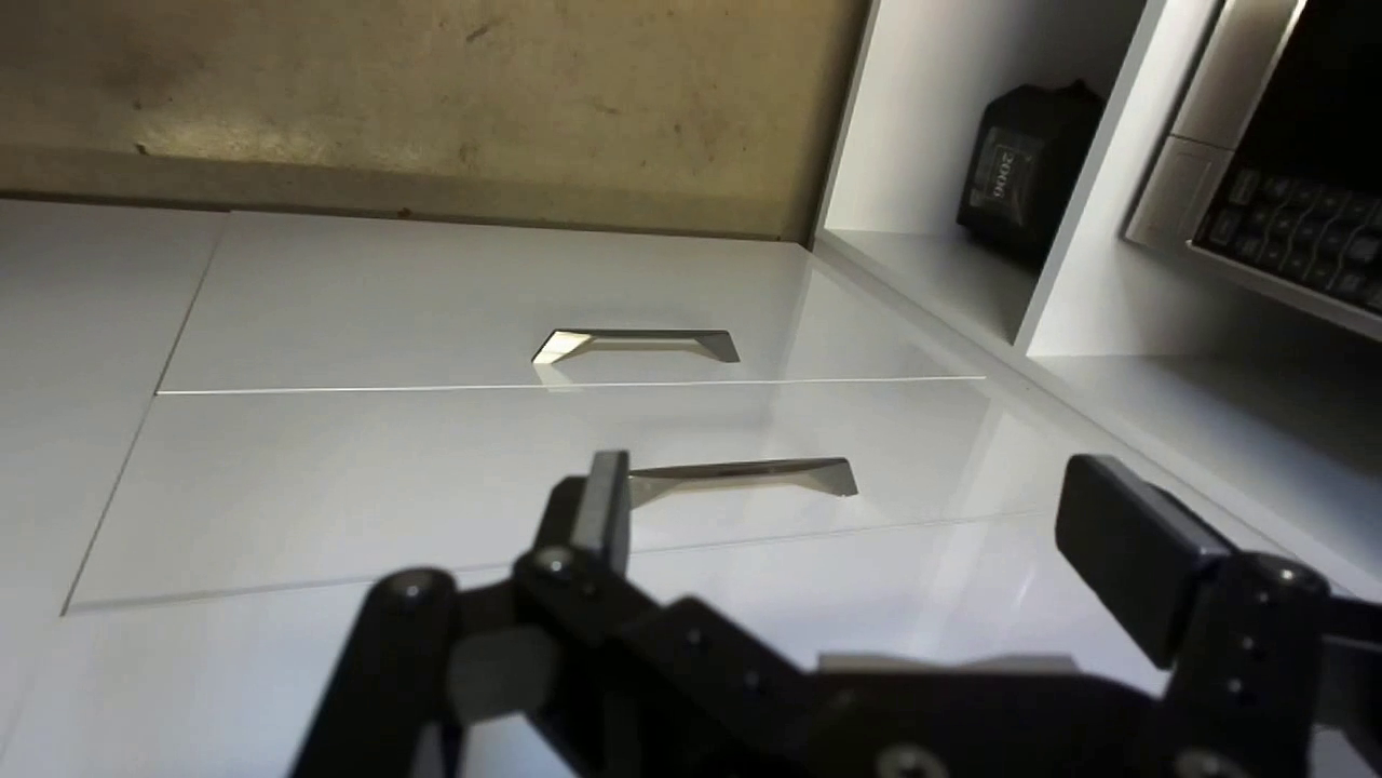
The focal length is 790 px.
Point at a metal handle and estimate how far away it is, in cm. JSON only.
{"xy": [568, 341], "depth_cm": 63.3}
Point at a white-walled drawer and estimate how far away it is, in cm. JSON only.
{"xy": [348, 304], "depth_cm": 67.5}
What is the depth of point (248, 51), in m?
0.854
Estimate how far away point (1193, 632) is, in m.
0.094
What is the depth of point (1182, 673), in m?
0.088
